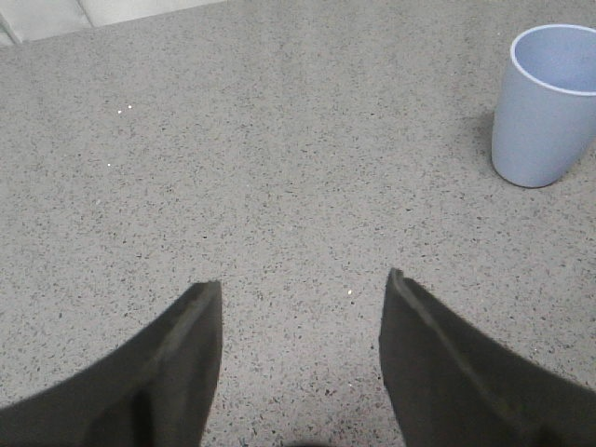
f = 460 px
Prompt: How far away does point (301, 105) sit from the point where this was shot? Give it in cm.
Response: 45.3 cm

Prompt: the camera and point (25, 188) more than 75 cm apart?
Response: Nope

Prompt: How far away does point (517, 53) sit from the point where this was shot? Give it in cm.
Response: 32.3 cm

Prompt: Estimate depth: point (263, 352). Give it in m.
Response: 0.303 m

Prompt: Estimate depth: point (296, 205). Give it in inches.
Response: 14.8 in

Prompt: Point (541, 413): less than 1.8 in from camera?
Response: Nope

